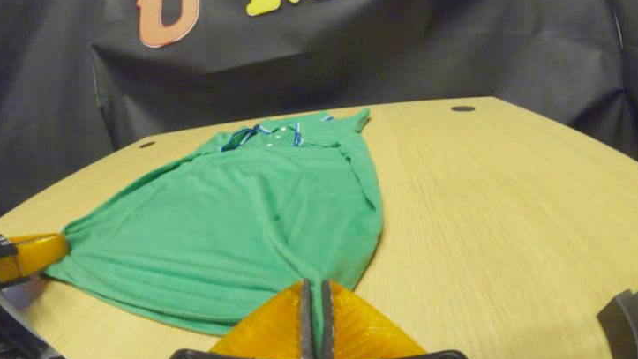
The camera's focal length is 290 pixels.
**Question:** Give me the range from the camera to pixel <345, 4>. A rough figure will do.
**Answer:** Around 0.61 meters.

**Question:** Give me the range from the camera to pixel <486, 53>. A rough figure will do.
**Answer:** Around 0.60 meters.

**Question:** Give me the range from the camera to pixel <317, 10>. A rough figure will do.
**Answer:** Around 0.63 meters.

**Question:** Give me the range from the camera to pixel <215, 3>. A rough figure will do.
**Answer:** Around 0.65 meters.

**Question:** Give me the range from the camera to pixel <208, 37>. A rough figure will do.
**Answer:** Around 0.70 meters.

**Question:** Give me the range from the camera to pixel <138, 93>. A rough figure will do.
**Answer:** Around 0.83 meters.

